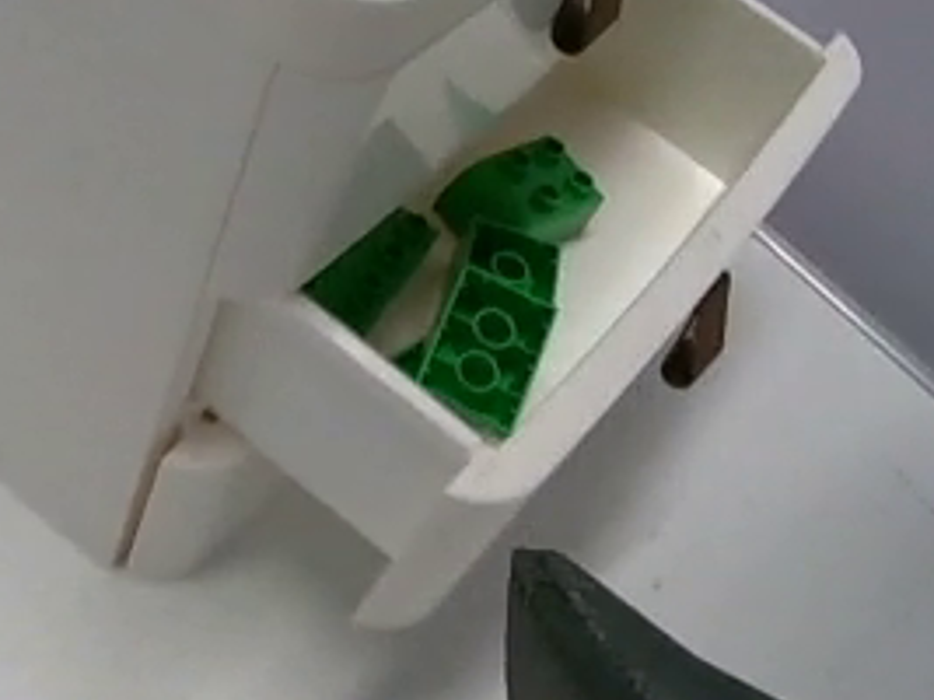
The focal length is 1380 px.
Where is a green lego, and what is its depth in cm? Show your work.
Location: (529, 183)
Edge pixels: (497, 156), (539, 241)
Size in pixels = sqrt((539 - 497)^2 + (241 - 156)^2) = 95 px
Physical size ≈ 3.4 cm
Distance from the camera = focal length * physical size / size in pixels = 1380 * 3.4 / 95 = 49.4 cm
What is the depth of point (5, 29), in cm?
32.6
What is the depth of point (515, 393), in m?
0.404
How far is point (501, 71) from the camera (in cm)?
37.9
